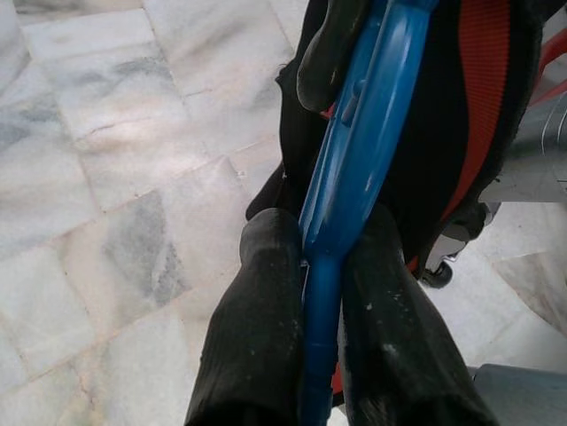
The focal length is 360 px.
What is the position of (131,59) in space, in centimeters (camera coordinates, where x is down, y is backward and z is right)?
(-41.0, -93.9, -40.6)

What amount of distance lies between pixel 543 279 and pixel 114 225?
3.392ft

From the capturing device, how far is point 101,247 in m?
0.800

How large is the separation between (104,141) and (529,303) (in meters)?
1.101

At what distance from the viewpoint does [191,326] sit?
0.765 m

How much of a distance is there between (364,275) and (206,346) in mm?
31

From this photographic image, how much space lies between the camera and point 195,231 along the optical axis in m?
0.824

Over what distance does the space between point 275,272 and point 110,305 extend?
816 mm

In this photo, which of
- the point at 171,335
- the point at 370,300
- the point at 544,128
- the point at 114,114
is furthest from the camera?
the point at 114,114

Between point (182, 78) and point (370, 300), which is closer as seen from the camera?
point (370, 300)

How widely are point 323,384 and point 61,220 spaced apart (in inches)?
35.57

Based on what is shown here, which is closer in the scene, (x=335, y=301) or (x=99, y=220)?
(x=335, y=301)

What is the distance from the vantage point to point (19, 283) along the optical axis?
76.8 centimetres

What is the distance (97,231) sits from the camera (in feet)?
2.656

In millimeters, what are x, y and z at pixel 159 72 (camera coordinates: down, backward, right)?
(-374, -934, -328)

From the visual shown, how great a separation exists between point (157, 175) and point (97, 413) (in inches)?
20.47

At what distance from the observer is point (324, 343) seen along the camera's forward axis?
73mm

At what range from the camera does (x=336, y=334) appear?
0.240 ft

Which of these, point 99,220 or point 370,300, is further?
point 99,220

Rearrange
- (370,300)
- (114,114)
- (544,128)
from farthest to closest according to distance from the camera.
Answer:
1. (114,114)
2. (544,128)
3. (370,300)

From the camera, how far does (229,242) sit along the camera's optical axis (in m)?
0.822

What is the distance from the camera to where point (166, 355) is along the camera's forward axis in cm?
74.6

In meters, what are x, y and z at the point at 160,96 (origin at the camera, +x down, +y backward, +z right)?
(-0.304, -0.915, -0.319)
